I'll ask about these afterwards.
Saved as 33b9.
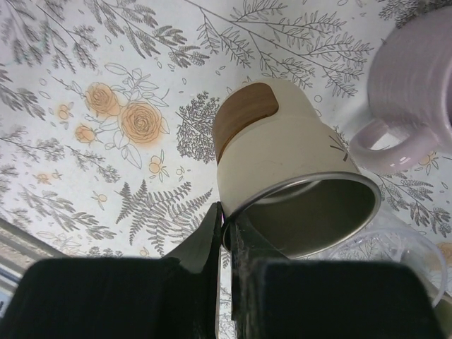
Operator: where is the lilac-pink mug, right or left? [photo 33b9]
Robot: Right.
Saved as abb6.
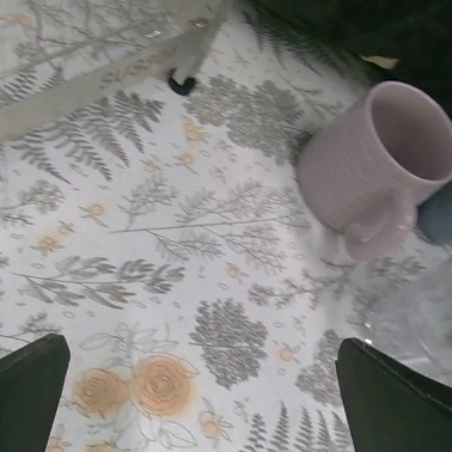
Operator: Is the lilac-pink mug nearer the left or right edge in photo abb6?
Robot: Right.
